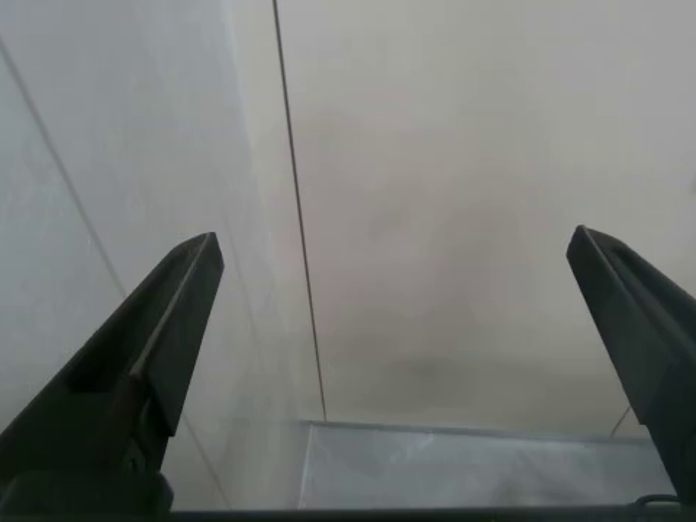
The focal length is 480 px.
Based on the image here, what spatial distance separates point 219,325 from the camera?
34.5 centimetres

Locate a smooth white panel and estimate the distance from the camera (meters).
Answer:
(480, 218), 0.392 meters

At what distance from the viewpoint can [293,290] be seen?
0.464m

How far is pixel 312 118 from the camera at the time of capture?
337mm

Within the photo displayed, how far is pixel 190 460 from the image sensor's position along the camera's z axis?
0.322 meters

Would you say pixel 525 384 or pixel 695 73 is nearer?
pixel 695 73

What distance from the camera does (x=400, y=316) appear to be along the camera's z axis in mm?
487

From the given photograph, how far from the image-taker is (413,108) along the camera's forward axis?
1.076 ft

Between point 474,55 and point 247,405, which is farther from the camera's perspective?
point 247,405

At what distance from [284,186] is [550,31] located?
21.5 centimetres

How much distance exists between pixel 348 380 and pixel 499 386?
18.6cm

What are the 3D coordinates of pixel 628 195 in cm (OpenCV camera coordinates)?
(22.6, -5.3, 37.1)

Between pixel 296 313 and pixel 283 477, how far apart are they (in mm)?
243

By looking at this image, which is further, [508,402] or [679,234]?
[508,402]

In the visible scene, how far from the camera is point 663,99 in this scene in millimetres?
314

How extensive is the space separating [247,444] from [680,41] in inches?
17.87

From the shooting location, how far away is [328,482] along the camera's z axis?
27.82 inches

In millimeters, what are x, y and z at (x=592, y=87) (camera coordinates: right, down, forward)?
(165, -117, 312)
